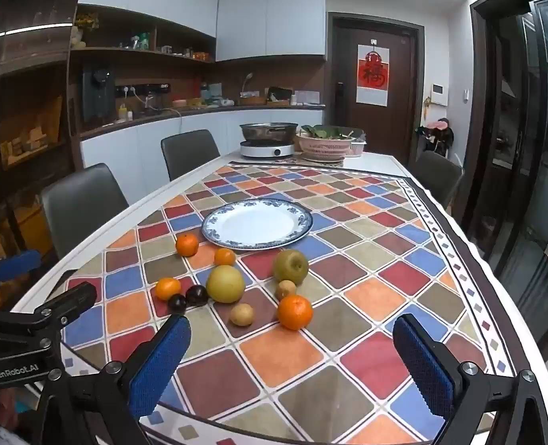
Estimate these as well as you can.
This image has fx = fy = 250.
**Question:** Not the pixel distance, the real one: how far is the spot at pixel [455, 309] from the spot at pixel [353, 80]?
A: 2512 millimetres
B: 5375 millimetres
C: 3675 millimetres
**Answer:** A

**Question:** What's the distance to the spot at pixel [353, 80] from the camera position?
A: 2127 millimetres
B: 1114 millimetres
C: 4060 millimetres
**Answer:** A

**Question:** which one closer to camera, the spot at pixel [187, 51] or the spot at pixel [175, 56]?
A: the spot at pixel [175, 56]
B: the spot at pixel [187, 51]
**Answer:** A

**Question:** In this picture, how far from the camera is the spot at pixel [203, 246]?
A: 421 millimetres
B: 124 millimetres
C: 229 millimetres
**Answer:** A

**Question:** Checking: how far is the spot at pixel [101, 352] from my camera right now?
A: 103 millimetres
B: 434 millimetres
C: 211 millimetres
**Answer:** C

